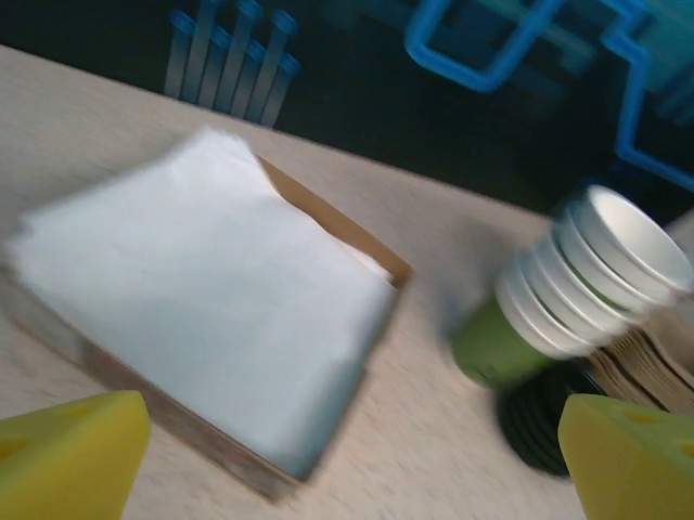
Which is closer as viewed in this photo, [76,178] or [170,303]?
[170,303]

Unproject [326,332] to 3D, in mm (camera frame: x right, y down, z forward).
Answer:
(-16, 57, 332)

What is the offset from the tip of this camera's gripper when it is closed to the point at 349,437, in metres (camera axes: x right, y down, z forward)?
(0.001, 0.100, 0.224)

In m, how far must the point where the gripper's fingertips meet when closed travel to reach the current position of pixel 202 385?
0.201

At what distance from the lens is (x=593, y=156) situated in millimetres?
623

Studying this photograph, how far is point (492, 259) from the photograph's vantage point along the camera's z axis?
55.7cm

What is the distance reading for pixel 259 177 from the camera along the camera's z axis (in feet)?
1.260

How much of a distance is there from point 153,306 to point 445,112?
42.0 cm

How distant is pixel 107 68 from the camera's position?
44.0cm

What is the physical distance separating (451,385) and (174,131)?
1.242 feet

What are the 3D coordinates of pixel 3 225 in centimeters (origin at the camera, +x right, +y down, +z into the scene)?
(-24.6, -2.4, 30.0)

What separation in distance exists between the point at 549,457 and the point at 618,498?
32.9cm

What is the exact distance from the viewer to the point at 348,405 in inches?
11.18

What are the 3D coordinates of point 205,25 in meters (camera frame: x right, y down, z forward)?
(-0.143, -0.237, 0.423)

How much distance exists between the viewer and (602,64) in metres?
0.512

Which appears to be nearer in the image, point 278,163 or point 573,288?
point 573,288

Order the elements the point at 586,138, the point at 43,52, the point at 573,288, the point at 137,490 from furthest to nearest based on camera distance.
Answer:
the point at 586,138, the point at 43,52, the point at 573,288, the point at 137,490

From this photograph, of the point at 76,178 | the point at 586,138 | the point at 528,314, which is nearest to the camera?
the point at 528,314

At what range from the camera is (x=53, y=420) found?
75 millimetres

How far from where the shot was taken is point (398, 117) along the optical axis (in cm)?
53.2

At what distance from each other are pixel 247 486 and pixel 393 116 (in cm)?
43.6

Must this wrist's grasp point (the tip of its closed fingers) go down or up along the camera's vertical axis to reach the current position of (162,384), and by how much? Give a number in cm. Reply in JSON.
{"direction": "down", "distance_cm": 4.2}

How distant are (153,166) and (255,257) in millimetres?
101

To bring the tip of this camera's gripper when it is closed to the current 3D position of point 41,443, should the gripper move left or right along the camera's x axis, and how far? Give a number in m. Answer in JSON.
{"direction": "left", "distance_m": 0.051}

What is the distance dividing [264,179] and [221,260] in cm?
9.8

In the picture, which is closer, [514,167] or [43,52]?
[43,52]

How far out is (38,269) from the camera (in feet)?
0.776
